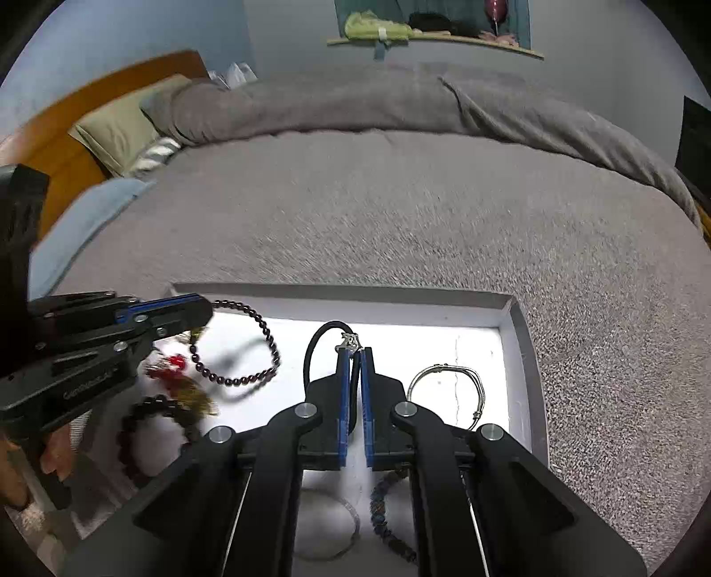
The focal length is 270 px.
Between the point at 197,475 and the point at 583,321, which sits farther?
the point at 583,321

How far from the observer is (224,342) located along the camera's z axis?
0.206 metres

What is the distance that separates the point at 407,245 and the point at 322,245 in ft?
0.281

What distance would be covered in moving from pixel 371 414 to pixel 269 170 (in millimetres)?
481

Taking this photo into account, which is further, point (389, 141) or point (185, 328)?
point (389, 141)

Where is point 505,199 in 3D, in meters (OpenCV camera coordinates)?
(0.194, -0.116, 0.294)

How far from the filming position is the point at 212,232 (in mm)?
332

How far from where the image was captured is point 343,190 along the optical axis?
35.1 cm

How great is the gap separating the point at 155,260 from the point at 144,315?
0.269 meters

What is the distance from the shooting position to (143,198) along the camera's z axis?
532 mm

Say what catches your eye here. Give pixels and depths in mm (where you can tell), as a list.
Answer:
- grey textured blanket (400, 213): 295 mm
- bunched grey duvet (355, 102): 530 mm
- shallow white rectangular tray (517, 350): 141 mm
- olive pillow (119, 129)

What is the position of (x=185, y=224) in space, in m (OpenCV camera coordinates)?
(-0.264, -0.107, 0.368)

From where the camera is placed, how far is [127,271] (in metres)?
0.313

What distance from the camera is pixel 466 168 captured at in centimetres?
36.4

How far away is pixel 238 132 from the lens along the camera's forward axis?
65.9 cm

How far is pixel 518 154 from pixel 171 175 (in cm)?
84.9

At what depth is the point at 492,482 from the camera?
4.7 centimetres

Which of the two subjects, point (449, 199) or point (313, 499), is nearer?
point (313, 499)
